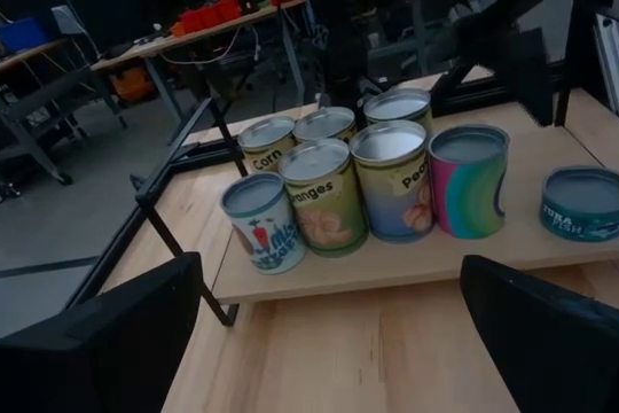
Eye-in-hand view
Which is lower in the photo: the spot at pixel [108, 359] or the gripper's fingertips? the spot at pixel [108, 359]
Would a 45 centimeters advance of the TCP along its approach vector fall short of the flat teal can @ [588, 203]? no
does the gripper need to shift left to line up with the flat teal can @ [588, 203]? no
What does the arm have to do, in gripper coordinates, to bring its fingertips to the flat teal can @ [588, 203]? right: 22.1 centimeters; down: 4.3 centimeters; forward: 19.1 centimeters
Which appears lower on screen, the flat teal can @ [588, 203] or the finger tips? the finger tips
